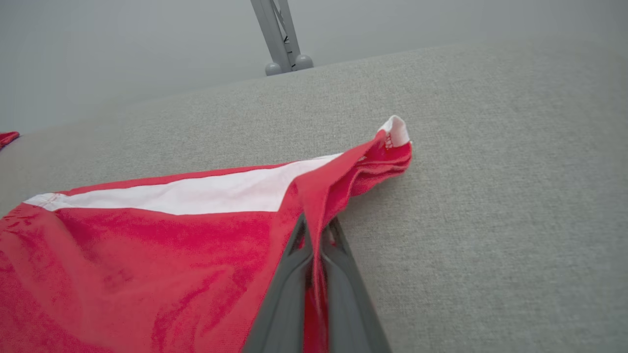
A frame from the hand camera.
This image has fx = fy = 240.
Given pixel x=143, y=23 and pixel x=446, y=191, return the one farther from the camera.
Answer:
Pixel x=143, y=23.
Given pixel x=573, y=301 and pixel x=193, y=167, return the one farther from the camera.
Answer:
Pixel x=193, y=167.
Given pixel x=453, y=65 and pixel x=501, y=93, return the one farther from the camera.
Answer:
Pixel x=453, y=65.
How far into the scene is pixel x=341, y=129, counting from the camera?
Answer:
21.1 centimetres.
